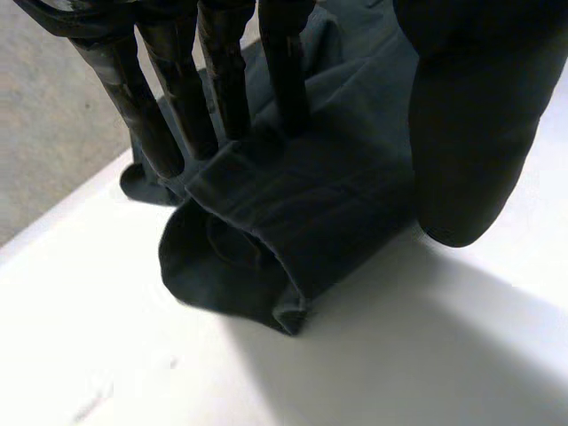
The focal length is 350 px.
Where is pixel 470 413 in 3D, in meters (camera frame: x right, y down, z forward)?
(0.123, 0.130, 0.228)

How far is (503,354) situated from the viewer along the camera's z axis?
244 millimetres

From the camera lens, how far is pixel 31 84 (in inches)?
22.61

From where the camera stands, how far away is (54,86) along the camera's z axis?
1.935 ft

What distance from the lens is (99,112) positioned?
63.3 centimetres

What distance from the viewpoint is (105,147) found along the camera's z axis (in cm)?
65.4

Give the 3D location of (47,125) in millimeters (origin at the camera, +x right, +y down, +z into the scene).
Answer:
(-414, -158, 601)

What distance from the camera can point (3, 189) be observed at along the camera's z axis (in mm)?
598

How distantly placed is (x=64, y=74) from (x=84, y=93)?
0.134ft

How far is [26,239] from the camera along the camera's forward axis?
580 millimetres

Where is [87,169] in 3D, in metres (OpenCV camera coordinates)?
(-0.371, -0.088, 0.650)

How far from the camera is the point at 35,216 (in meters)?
0.63

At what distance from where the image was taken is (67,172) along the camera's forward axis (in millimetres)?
637
